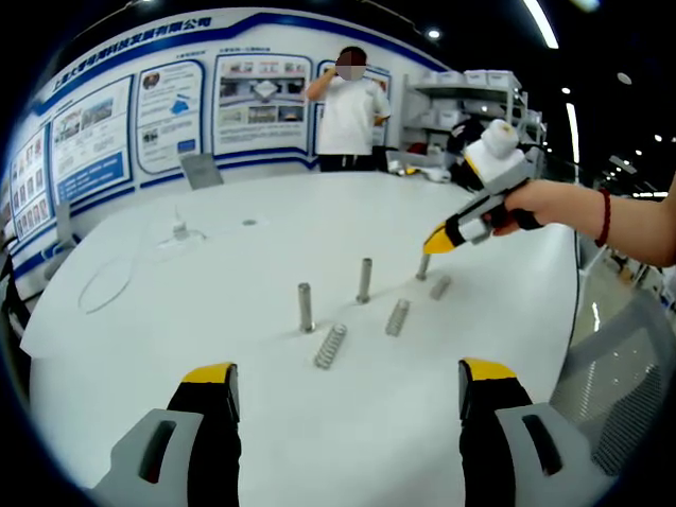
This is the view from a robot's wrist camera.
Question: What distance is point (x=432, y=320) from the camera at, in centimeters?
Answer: Approx. 24.8 cm.

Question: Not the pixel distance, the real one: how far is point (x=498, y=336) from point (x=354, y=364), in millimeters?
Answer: Approx. 186 mm.

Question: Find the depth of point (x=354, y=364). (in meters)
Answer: Approx. 0.196 m.

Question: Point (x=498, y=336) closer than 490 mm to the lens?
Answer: Yes.

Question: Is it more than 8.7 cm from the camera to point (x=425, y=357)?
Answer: Yes.

